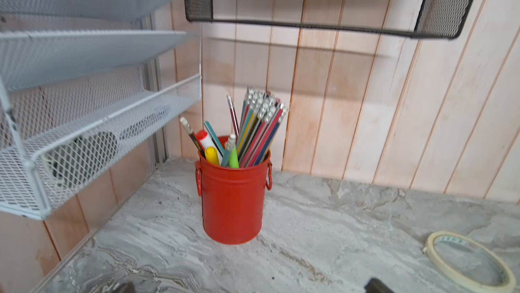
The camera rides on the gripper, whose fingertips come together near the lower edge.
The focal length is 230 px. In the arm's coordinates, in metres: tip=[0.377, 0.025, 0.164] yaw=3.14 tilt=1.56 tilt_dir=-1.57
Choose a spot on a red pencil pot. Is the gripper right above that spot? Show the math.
Red pencil pot: at (232, 197)
Going straight down, the gripper lands: below the picture
Gap right in the picture ≈ -0.017 m
Gap up in the picture ≈ 0.172 m
Picture right, in the arm's axes = (cos(yaw), sin(yaw)) = (cos(3.14), sin(3.14)) = (-1.000, 0.002)
Picture up, in the arm's axes = (-sin(yaw), cos(yaw)) = (-0.002, -1.000)
Move = gap right × picture right + gap up × picture up = -0.017 × (-1.000, 0.002) + 0.172 × (-0.002, -1.000) = (0.017, -0.172) m
Target = tip + move = (0.377, 0.025) + (0.017, -0.172) = (0.394, -0.147) m
Length of the move = √(0.017² + (-0.172)²) = 0.173 m
Lined up (within 0.02 m)? 0.173 ≥ 0.02, so no
